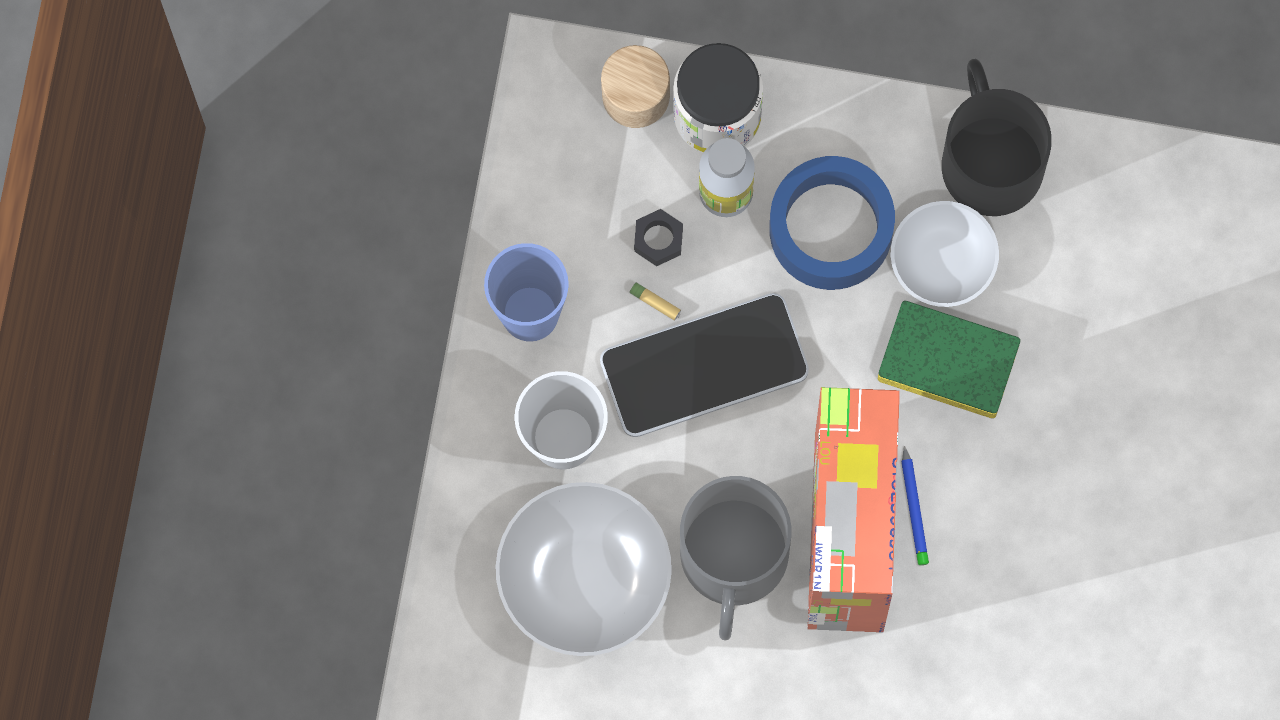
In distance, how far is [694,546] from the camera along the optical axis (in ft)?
14.988

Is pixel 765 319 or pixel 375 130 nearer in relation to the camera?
pixel 765 319

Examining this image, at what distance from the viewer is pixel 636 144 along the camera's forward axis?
4638 millimetres

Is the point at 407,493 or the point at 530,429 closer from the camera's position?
the point at 530,429

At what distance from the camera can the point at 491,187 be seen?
15.197 feet

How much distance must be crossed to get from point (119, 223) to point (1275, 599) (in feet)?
3.477

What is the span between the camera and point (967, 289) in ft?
15.095

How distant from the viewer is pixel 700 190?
4.597 meters

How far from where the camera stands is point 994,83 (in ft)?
17.525

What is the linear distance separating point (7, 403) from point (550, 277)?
46.1 cm

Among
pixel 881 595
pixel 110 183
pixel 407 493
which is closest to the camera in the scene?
pixel 881 595

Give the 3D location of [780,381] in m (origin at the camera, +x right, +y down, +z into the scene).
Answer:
(0.115, 0.018, 4.590)

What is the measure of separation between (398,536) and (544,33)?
0.759 m

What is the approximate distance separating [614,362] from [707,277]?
0.106 metres

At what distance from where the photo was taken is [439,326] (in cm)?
530.0

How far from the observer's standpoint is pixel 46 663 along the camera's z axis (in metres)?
4.883

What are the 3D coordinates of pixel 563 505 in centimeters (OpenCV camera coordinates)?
(-6.2, 11.8, 455.8)
